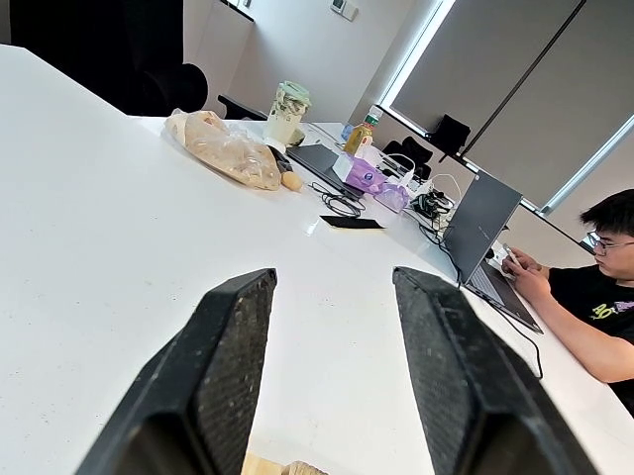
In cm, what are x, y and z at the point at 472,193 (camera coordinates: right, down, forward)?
(42.7, -18.9, 89.3)

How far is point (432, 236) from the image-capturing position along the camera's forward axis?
3.114ft

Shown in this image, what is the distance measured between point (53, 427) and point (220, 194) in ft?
1.136

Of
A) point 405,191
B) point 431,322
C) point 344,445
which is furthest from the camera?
point 405,191

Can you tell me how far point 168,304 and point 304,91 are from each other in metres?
0.696

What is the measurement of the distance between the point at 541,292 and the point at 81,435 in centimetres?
107.4

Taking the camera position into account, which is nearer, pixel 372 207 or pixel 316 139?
pixel 372 207

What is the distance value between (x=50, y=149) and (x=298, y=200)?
0.366 m

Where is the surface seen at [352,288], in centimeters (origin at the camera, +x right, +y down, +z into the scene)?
(3.7, 4.7, 44.6)

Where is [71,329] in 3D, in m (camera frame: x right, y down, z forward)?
(-0.173, 0.049, 0.203)

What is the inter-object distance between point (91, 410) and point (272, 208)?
1.245 ft

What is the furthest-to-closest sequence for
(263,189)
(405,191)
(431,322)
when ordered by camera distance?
1. (405,191)
2. (263,189)
3. (431,322)

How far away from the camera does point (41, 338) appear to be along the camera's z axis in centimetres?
18.9

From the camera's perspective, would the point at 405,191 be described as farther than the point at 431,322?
Yes

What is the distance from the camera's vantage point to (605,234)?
88.6 cm

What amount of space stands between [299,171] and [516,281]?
2.598 ft

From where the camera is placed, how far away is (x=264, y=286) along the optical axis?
0.088 metres

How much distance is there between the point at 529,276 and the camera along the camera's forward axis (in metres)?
0.965

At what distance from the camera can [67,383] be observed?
179 mm

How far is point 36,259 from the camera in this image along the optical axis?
0.226 metres

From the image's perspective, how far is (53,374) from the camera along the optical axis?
0.178m

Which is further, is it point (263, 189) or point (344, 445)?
point (263, 189)

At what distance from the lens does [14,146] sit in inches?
11.91
